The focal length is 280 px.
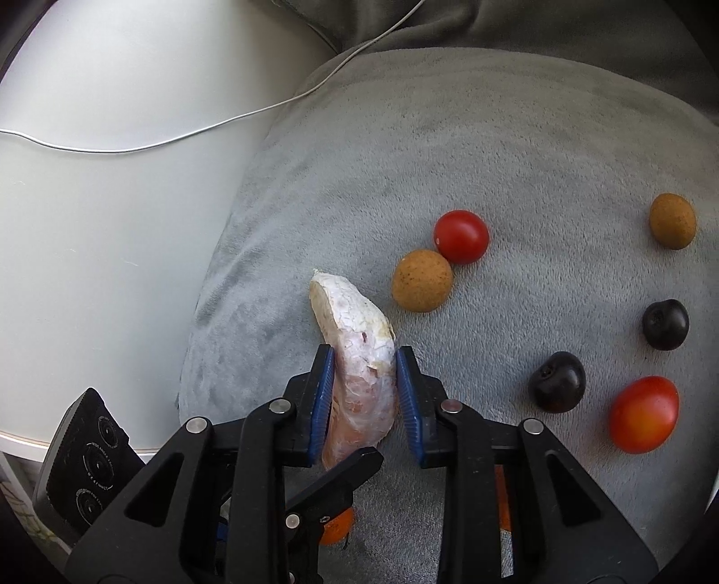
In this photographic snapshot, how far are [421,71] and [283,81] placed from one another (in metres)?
0.17

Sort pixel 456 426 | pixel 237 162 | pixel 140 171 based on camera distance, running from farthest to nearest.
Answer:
pixel 237 162 > pixel 140 171 > pixel 456 426

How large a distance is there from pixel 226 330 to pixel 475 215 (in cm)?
20.8

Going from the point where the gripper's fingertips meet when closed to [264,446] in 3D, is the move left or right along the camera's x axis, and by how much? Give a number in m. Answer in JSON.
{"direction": "left", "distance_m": 0.026}

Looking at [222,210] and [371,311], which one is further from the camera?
[222,210]

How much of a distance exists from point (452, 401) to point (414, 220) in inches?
3.75

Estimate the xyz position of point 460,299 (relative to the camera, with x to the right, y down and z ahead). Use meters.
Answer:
(0.046, 0.008, 0.122)

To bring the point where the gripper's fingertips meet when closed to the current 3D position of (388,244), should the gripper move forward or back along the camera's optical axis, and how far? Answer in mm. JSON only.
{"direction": "forward", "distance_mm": 19}

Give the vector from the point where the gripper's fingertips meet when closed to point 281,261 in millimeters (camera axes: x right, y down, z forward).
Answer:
(-60, -53, 65)

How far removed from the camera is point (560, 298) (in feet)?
0.31

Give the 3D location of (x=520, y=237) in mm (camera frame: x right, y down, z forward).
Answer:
(72, -21, 110)

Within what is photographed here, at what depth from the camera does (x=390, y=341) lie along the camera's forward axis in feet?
0.40

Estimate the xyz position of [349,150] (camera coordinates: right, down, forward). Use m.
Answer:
(-0.008, -0.094, 0.180)

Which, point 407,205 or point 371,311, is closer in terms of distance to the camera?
point 371,311

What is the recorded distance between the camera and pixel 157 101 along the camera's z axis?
158 millimetres

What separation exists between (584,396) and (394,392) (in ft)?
0.28

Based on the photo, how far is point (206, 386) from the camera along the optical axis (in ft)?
0.73

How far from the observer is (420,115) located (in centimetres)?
15.1

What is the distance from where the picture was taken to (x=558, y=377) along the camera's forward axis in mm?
77

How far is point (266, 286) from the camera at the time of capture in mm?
197

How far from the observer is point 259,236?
21.6cm

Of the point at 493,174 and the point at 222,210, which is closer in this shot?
the point at 493,174

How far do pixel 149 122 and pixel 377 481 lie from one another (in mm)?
325

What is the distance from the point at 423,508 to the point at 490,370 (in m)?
0.08

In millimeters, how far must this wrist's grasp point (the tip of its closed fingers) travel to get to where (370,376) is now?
20

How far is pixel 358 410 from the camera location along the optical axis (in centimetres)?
10.8

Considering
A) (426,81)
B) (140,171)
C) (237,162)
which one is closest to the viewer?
(426,81)
